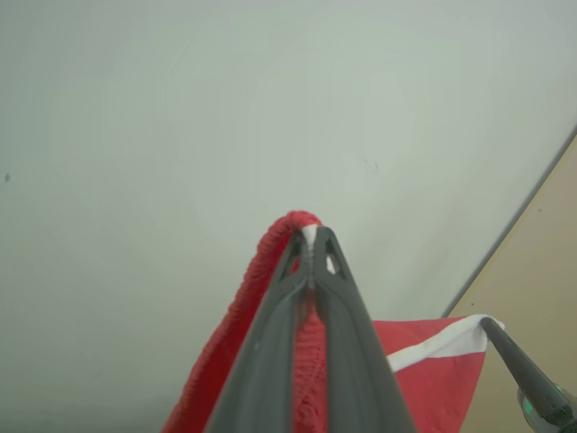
Between the spot at pixel (80,33) and the spot at pixel (95,252), the one more in the foreground is the spot at pixel (80,33).
The spot at pixel (115,394) is at a depth of 19.1 in.
The pale wall at (162,119) is at a depth of 14.9 in.
The depth of the spot at pixel (164,369) is 20.6 in.
The distance between the lens and the spot at pixel (130,207) is 15.6 in.
The spot at pixel (62,137) is at a depth of 13.0 in.
